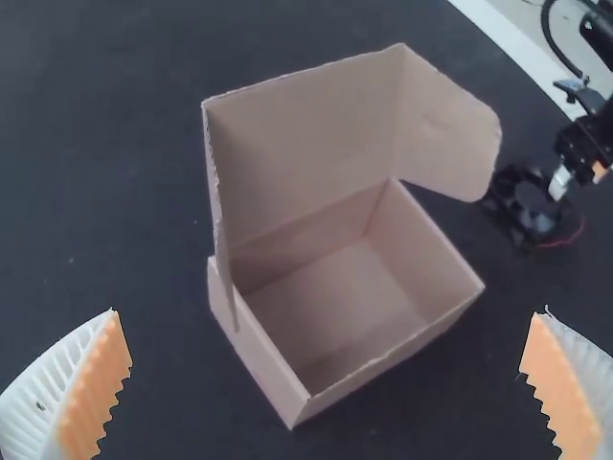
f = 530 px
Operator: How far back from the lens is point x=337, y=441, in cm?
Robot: 40.3 centimetres
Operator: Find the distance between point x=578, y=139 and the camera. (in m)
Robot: 0.438 metres
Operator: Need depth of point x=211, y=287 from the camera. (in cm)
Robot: 40.8 centimetres
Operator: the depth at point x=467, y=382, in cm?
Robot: 45.4 centimetres
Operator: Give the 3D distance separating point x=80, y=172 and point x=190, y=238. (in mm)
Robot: 148 millimetres
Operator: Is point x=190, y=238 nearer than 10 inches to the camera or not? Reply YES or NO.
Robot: NO
